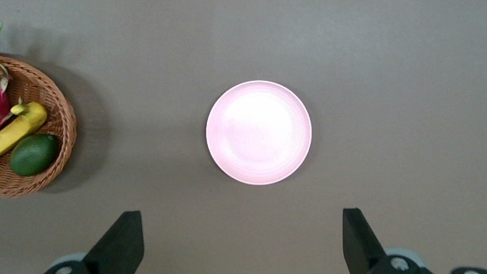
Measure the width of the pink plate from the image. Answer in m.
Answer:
0.196
